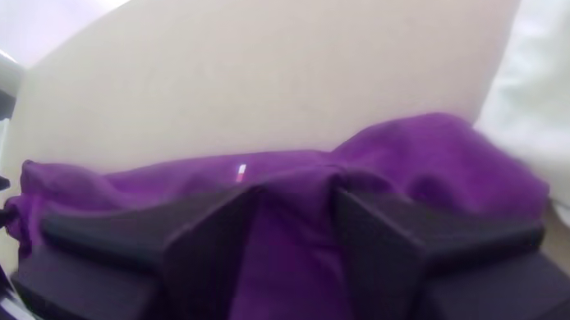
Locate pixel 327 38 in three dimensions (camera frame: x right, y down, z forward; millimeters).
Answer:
(30, -85, 186)

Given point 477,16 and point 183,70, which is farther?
point 183,70

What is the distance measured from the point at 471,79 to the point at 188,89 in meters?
0.213

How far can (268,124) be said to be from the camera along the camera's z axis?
0.187 m

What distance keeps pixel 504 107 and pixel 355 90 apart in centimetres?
9.4

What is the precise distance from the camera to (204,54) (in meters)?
0.223

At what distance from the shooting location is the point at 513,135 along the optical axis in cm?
9.6

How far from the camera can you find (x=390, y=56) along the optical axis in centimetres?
16.7

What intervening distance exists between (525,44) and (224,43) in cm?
21.6

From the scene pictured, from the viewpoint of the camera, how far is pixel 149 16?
27.4 cm

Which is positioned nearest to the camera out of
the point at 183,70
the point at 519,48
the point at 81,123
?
the point at 519,48

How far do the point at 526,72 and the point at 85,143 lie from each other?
0.382 meters

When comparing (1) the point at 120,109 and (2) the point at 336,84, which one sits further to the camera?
(1) the point at 120,109

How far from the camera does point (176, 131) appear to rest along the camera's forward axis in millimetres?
215

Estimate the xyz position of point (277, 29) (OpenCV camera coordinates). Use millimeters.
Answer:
(-7, -101, 203)

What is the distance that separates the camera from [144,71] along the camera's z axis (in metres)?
0.249

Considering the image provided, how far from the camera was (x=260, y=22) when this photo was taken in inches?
8.28

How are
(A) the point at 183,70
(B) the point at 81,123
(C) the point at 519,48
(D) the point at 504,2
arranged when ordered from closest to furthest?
(C) the point at 519,48
(D) the point at 504,2
(A) the point at 183,70
(B) the point at 81,123

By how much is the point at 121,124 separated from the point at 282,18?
0.601 ft

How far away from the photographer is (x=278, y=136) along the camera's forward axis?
182mm

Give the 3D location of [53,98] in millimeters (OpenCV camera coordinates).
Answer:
(-377, -81, 336)

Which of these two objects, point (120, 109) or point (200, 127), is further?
point (120, 109)
